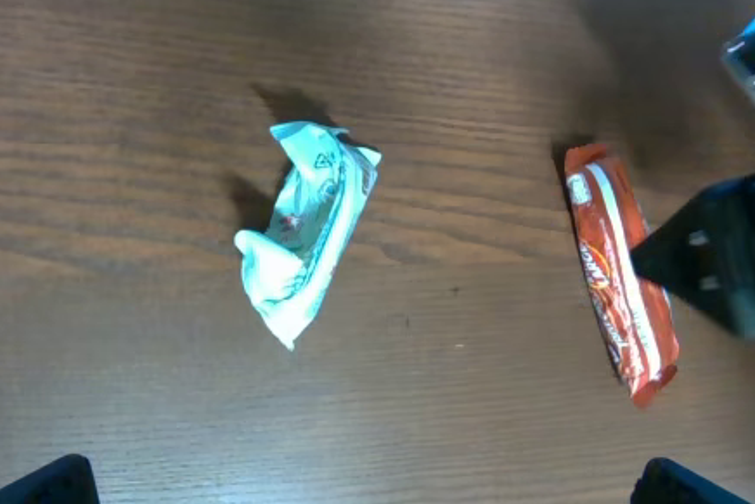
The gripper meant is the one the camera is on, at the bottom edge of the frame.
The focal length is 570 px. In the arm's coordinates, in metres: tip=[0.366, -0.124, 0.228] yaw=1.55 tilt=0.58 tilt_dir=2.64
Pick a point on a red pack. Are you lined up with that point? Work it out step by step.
Red pack: at (627, 298)
Where the gripper would land: (237, 368)
Error right in the picture ≈ 0.251 m
Error up in the picture ≈ 0.044 m
Picture right, in the arm's axes = (cos(yaw), sin(yaw)) = (cos(1.55), sin(1.55)) = (0.021, 1.000)
Picture up, in the arm's axes = (-sin(yaw), cos(yaw)) = (-1.000, 0.021)
Move = error right * picture right + error up * picture up = 0.251 * (0.021, 1.000) + 0.044 * (-1.000, 0.021) = (-0.039, 0.252) m
New position = tip + move = (0.366, -0.124) + (-0.039, 0.252) = (0.327, 0.128) m
Distance to move = sqrt((-0.039)^2 + 0.252^2) = 0.255 m
Lined up (within 0.02 m)? 0.255 >= 0.02, so no
